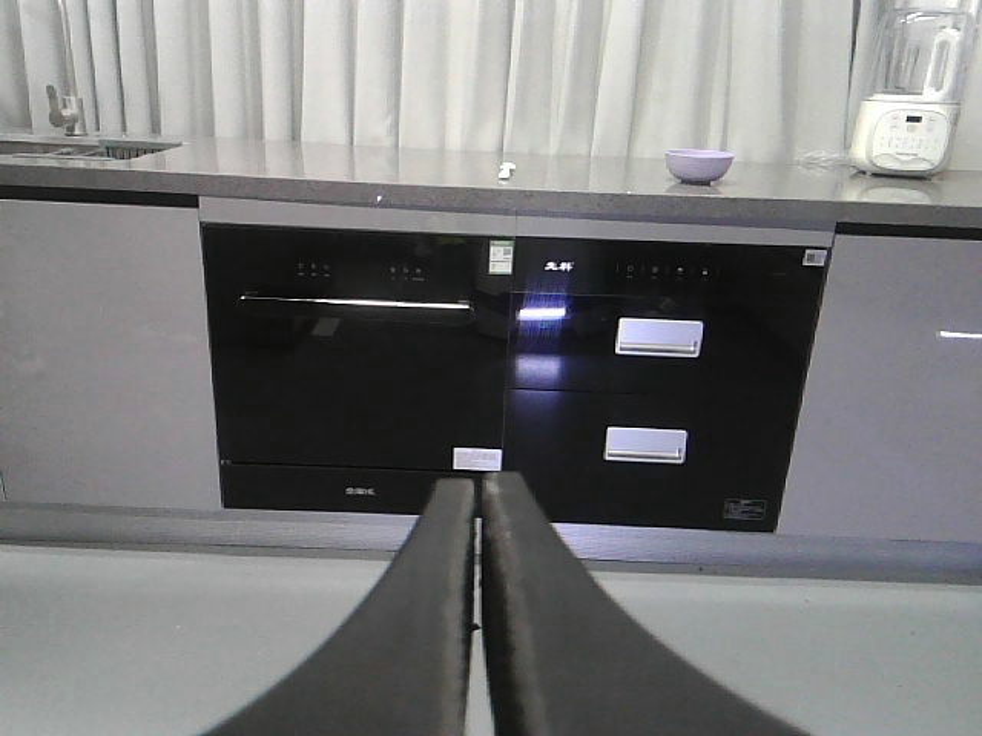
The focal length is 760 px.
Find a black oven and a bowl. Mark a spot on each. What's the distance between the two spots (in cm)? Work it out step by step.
Black oven: at (359, 370), depth ≈ 151.4 cm
Bowl: at (700, 163), depth ≈ 146.2 cm
Offset across the image ≈ 76.7 cm
Depth offset = 151.4 - 146.2 = 5.2 cm
Distance = sqrt(offset across the image^2 + depth offset^2) = sqrt(76.7^2 + 5.2^2) = 76.9 cm
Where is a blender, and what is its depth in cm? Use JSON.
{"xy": [906, 108], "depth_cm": 167.6}
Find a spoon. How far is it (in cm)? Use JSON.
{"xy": [507, 169], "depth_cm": 156.4}
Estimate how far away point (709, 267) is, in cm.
143.4
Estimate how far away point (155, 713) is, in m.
1.267
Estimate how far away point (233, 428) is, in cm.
155.9
